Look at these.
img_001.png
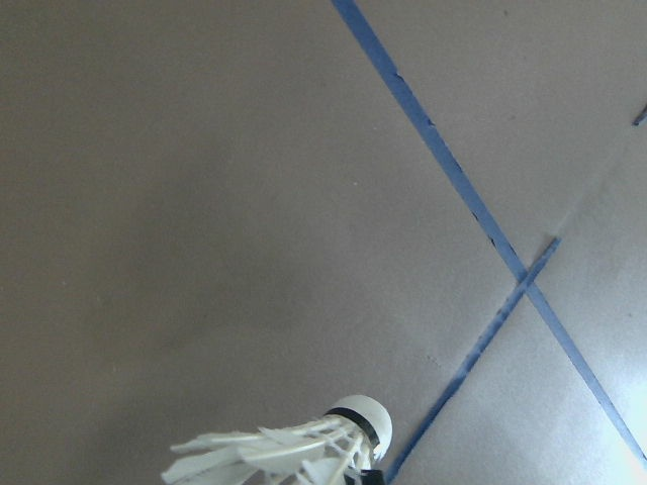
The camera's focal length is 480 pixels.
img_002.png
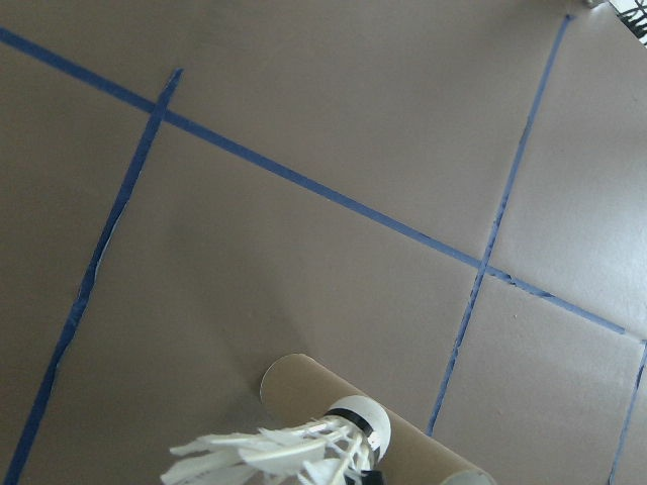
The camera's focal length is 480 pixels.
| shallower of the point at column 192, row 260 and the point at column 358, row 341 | The point at column 192, row 260 |
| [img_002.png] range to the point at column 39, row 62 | 35.3 cm |
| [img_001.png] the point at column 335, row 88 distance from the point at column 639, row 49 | 26.3 cm |
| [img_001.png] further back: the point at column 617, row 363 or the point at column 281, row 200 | The point at column 617, row 363 |
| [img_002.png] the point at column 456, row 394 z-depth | 56.2 cm |
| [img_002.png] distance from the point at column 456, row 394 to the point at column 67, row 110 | 49.1 cm |
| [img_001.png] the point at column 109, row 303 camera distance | 18.8 cm |
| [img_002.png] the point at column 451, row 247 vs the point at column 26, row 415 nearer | The point at column 26, row 415 |
